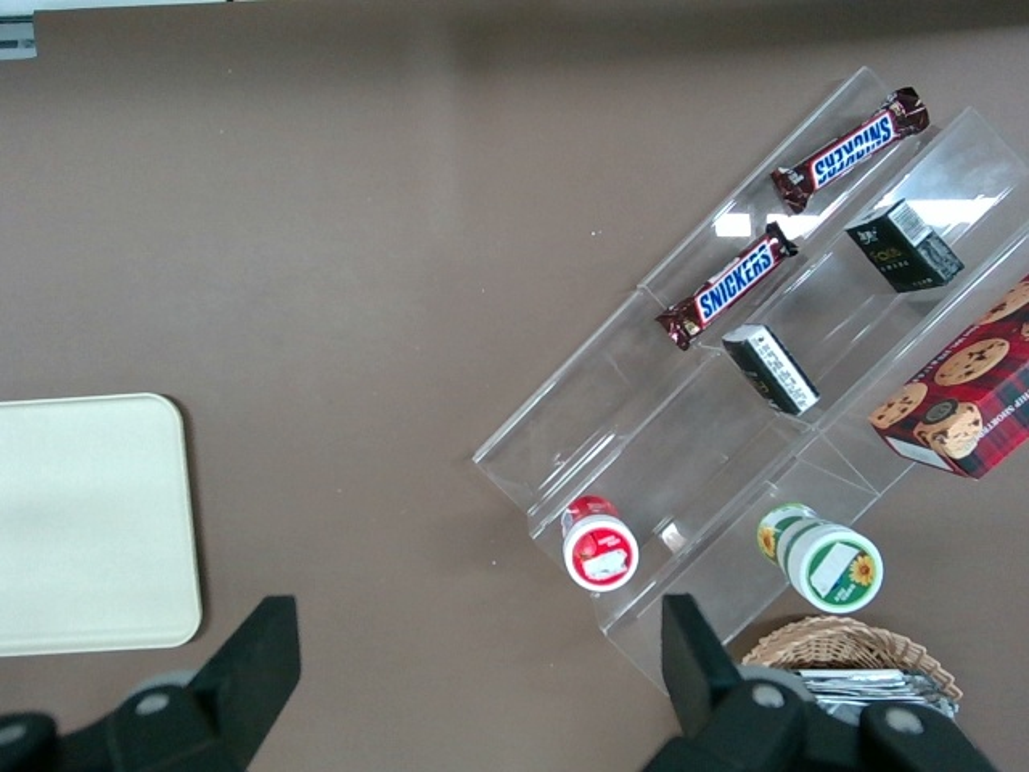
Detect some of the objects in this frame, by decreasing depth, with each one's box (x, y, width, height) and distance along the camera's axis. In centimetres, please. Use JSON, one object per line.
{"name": "brown chocolate bar", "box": [656, 222, 141, 129], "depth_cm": 53.1}
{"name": "white red container", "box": [561, 495, 77, 97], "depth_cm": 41.6}
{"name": "white green container", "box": [757, 503, 127, 111], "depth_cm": 38.1}

